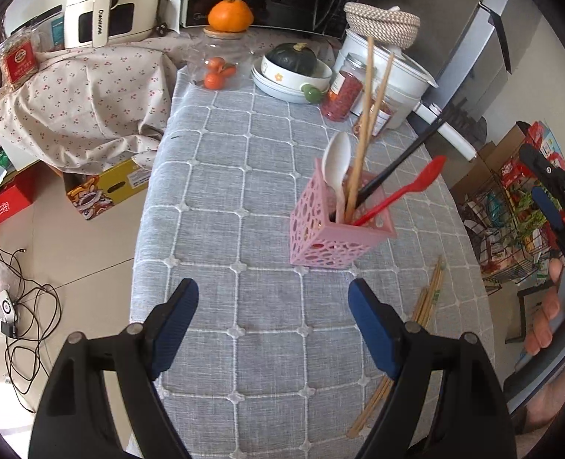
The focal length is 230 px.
**Question:** distance from camera to the white pot @ (x=405, y=83), in meters? Number only.
**Answer:** 0.34

**Question:** distance from camera to the green squash @ (x=291, y=69), in meters? Number only.
**Answer:** 0.35

**Question:** distance from camera to the white spoon @ (x=336, y=163), in meters? Number only.
**Answer:** 0.18

